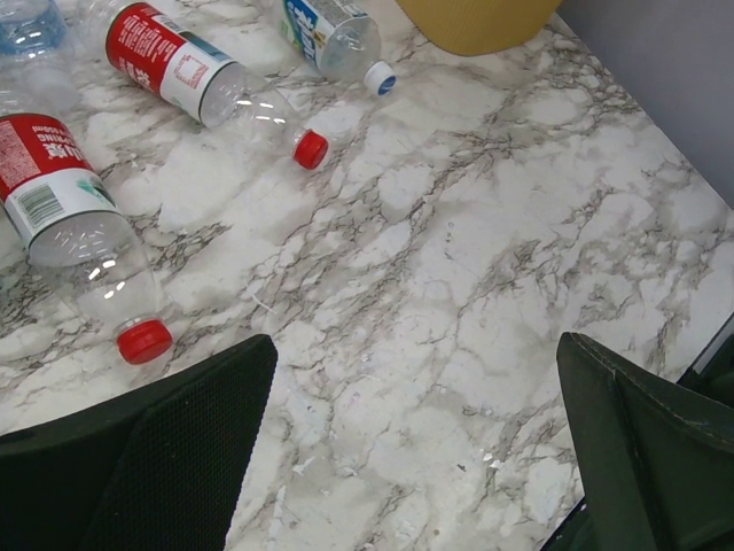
Q: If the image is read out row by row starting from the top, is the red cap at x=146, y=341 reached after the bottle at x=88, y=258? Return JSON.
A: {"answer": "yes"}
Q: If I flick the red cap at x=146, y=341 sideways toward whichever left-or-right border of the image is closest, does it go left or right? Return JSON.
A: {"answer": "left"}
Q: If the image were displayed upside down on a monitor, which of the red cap at x=146, y=341 or the bottle at x=88, y=258 would a viewer see further up the screen? Return JSON.
A: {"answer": "the red cap"}
Q: Which direction, left or right, do you sweep the red cap at x=146, y=341 to get it closer to the gripper, as the camera sees it? Return JSON.
A: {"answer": "right"}
